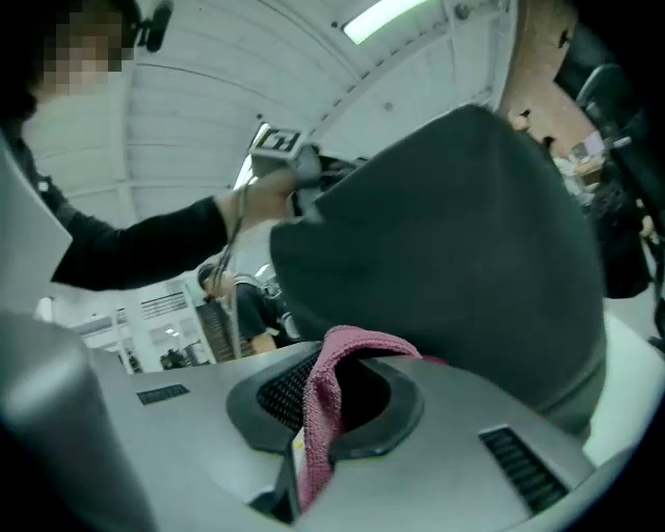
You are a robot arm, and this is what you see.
what depth is the spot at pixel (295,173) at
Answer: I'd say 177 millimeters.
For this image, determine the depth of the spot at pixel (275,195).
Answer: Somewhere near 191 millimeters.
Tell me if the spot at pixel (273,178) is nearer to the camera than 100 millimeters. True or false?
Answer: false
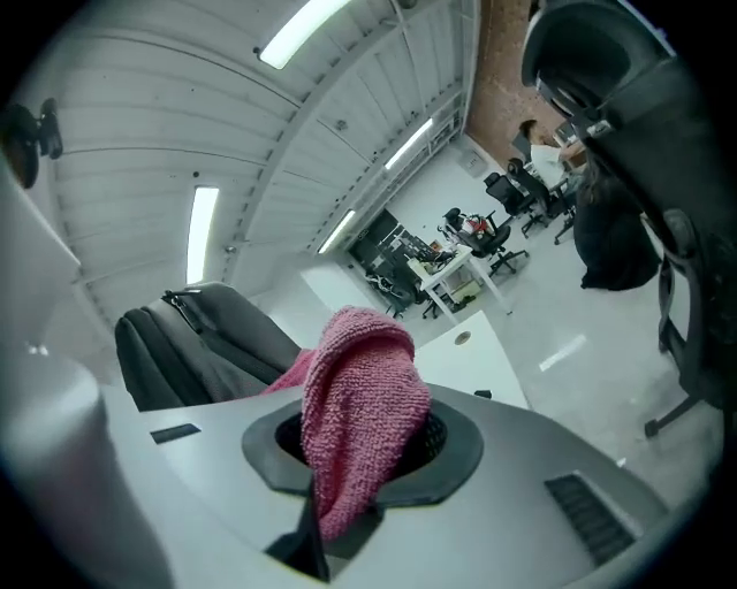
what depth is the spot at pixel (227,165) at
Answer: I'd say 1235 millimeters.
For this image, determine the depth of the spot at pixel (344,144).
Answer: Somewhere near 2140 millimeters.
Tell me if the spot at pixel (451,377) is nearer to the camera than 600 millimeters. True or false?
Answer: true
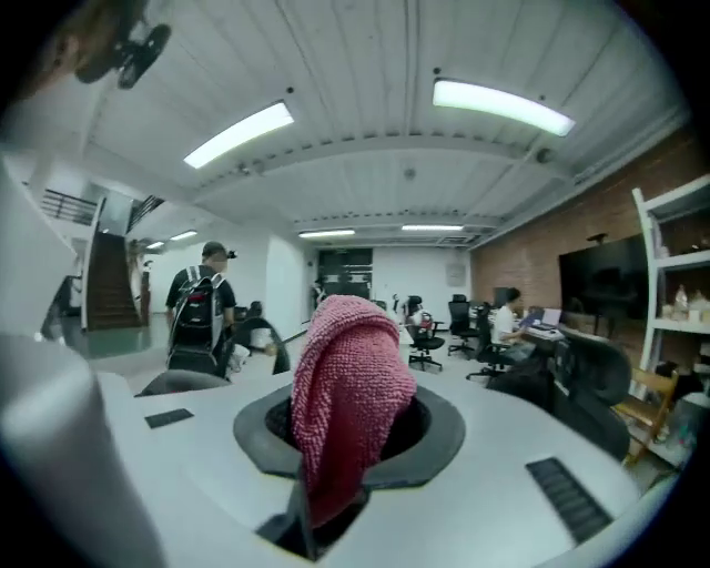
what depth is the spot at pixel (277,145) at
Answer: I'd say 1571 millimeters.
For this image, determine the depth of the spot at pixel (305,190).
Answer: Somewhere near 2593 millimeters.
Tell me if the spot at pixel (381,210) is nearer to the camera than 2200 millimeters. True or false?
Answer: false
